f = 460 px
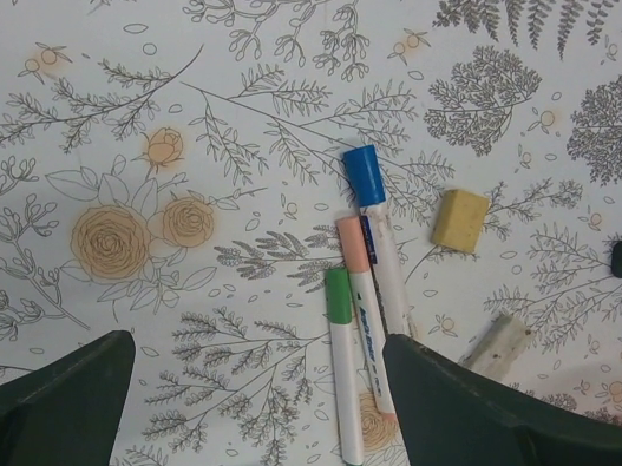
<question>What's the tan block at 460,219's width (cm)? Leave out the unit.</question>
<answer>2.6</answer>
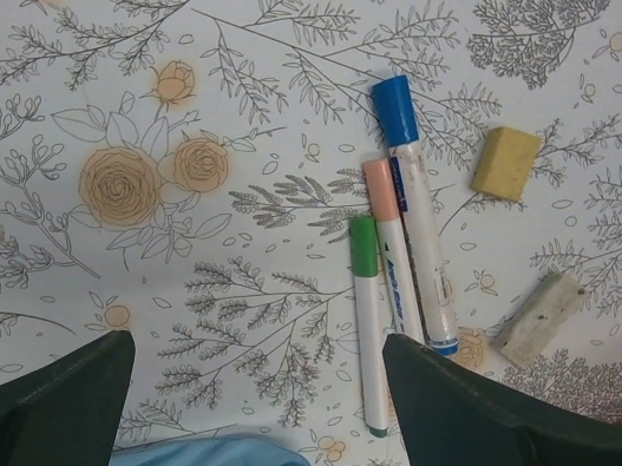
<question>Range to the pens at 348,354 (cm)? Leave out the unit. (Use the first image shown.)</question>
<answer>26.1</answer>
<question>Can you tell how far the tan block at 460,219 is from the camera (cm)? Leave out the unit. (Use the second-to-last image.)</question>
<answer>25.7</answer>
